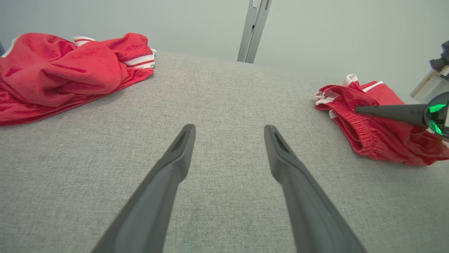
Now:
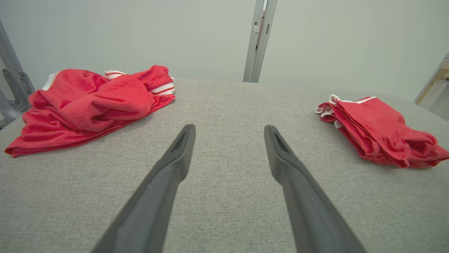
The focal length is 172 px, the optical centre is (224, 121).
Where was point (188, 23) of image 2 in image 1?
out of view
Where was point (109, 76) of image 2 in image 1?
[77, 43]
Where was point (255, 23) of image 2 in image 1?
out of view
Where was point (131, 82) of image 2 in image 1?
[99, 50]
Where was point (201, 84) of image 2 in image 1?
[187, 60]
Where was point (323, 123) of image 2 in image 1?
[317, 112]
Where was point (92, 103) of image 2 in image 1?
[43, 72]
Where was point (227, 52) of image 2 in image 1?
[221, 28]
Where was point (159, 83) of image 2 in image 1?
[134, 54]
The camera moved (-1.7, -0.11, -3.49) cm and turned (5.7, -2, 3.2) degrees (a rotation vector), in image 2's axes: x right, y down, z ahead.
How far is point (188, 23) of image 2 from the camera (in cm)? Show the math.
Match in image 1: out of view, so can't triangulate
Depth by eye: about 65.5 cm
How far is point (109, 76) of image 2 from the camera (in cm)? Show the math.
Match in image 1: (77, 43)
Lens distortion: too large to triangulate
Depth by eye: about 33.5 cm
